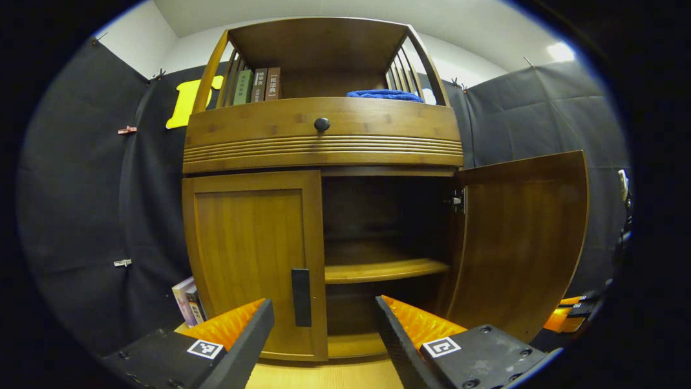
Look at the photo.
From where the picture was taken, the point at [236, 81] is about 52.3 cm away.
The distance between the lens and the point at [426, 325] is 9.2 cm.
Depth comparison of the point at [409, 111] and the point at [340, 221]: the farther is the point at [340, 221].
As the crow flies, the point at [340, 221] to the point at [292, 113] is 44.8 cm.
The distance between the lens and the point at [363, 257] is 48.4 cm.
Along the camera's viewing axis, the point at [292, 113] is 34.8 cm out.
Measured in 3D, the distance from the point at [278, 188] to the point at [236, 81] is 51.9 cm.
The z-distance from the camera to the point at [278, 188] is 34.2 cm.
